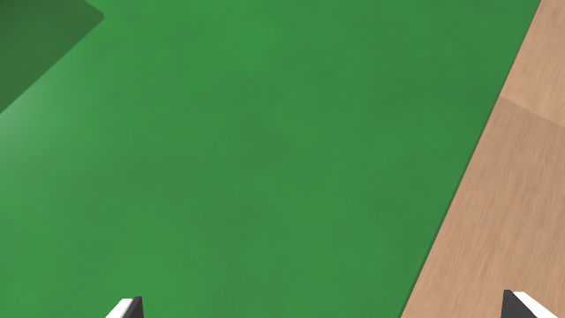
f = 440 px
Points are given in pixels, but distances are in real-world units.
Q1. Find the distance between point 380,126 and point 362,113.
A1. 0.014 meters

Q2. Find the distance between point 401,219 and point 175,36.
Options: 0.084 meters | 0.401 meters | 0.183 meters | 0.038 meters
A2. 0.183 meters

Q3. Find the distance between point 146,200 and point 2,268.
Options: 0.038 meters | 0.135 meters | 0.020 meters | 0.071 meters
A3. 0.071 meters

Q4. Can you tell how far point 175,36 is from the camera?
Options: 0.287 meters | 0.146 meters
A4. 0.287 meters

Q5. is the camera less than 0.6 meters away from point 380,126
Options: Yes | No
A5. Yes

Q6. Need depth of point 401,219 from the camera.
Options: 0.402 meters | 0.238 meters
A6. 0.238 meters

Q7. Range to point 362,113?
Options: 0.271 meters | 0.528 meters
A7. 0.271 meters

